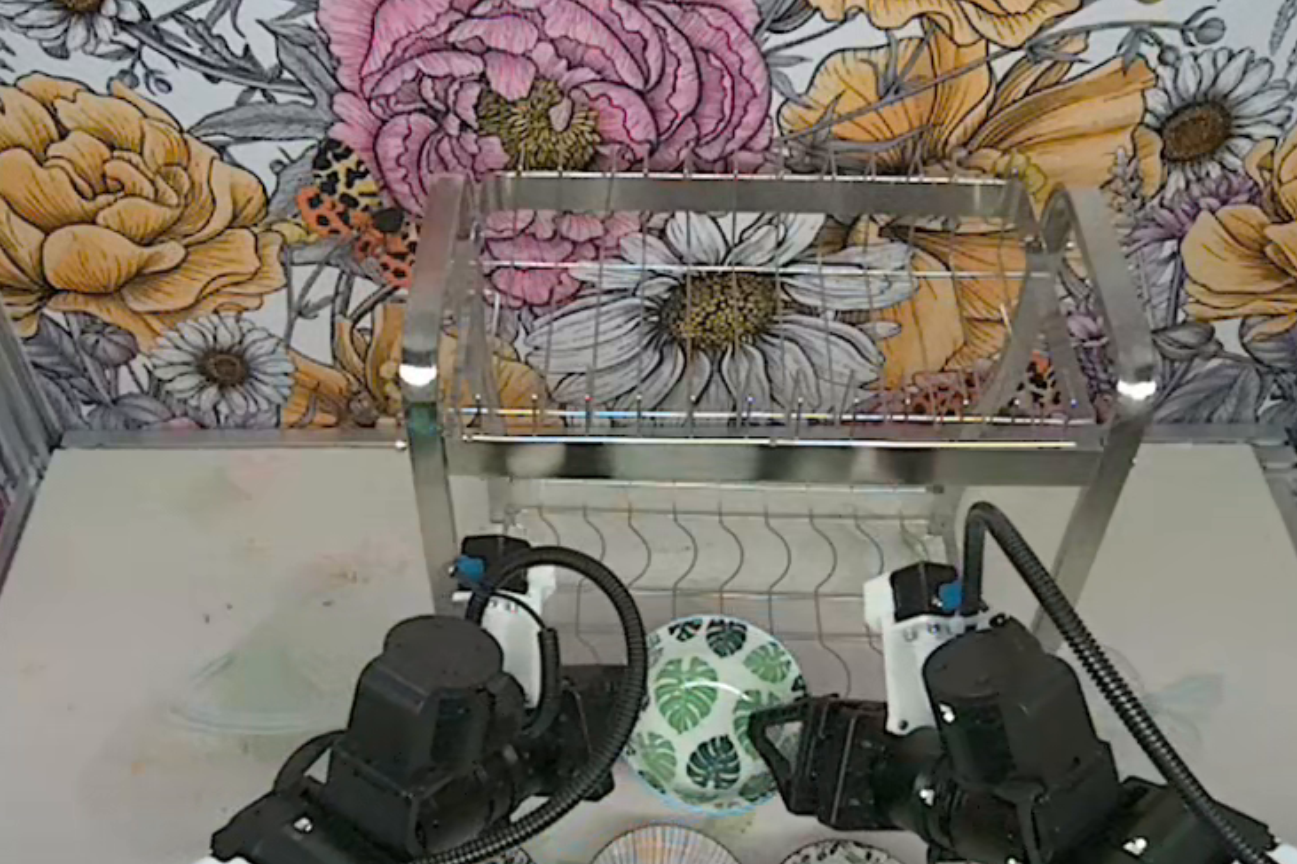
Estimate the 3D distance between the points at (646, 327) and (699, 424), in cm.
13.1
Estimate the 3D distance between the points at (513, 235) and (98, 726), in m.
0.508
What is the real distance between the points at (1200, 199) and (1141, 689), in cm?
39.9
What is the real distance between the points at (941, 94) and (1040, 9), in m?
0.089
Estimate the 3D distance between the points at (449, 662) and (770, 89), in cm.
58.9
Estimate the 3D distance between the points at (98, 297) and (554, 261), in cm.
38.8
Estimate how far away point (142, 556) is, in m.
1.147
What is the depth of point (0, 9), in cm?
94.9
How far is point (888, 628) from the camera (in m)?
0.737
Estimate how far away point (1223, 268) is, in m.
1.150
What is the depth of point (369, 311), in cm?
116.6
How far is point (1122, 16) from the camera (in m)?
0.973
